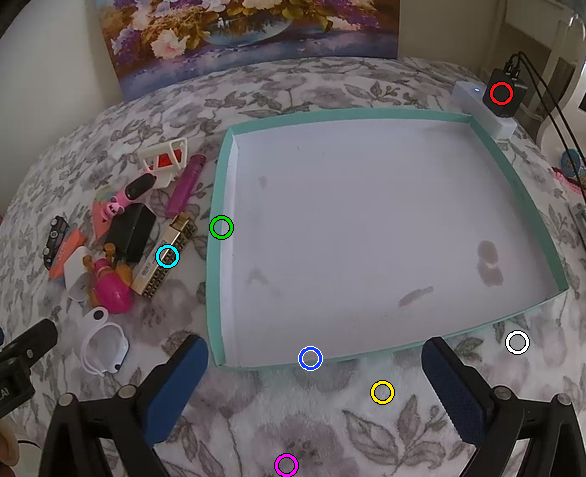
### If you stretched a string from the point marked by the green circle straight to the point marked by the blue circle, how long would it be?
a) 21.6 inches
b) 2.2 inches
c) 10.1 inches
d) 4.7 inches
d

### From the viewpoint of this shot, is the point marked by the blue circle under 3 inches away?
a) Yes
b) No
b

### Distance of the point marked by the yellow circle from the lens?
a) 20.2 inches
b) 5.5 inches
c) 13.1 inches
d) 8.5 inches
b

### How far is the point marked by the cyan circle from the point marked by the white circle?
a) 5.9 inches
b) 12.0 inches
b

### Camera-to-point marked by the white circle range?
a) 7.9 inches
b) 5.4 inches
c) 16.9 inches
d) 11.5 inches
b

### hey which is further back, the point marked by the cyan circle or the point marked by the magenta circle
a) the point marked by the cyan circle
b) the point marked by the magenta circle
a

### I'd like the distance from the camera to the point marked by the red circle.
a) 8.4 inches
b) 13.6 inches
a

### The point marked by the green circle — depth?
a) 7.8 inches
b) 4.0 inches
a

